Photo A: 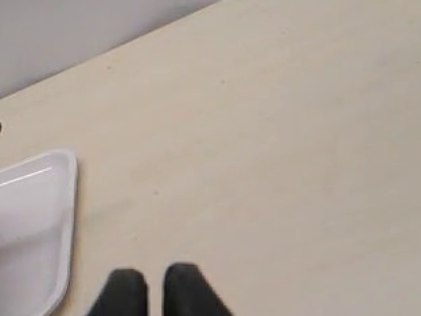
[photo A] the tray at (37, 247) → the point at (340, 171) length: 8.4 inches
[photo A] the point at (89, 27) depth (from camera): 26.9 inches
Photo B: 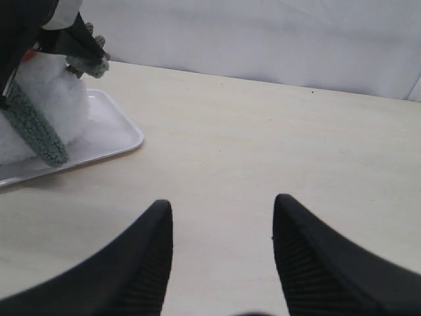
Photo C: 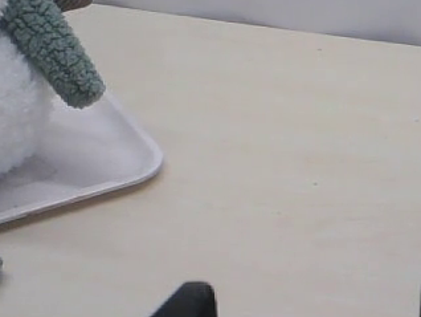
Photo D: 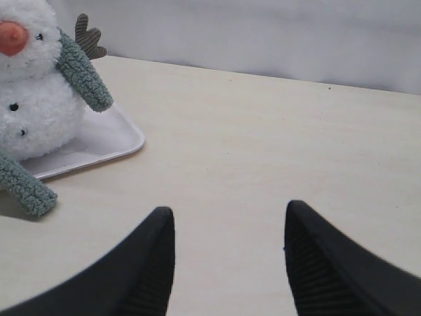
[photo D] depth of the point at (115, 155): 16.9 inches
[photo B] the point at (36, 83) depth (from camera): 13.9 inches
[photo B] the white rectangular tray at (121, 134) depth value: 18.6 inches
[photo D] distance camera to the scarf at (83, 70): 15.0 inches
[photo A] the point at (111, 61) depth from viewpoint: 26.4 inches
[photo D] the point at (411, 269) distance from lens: 13.3 inches
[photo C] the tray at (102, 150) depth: 19.2 inches
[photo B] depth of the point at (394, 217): 15.3 inches
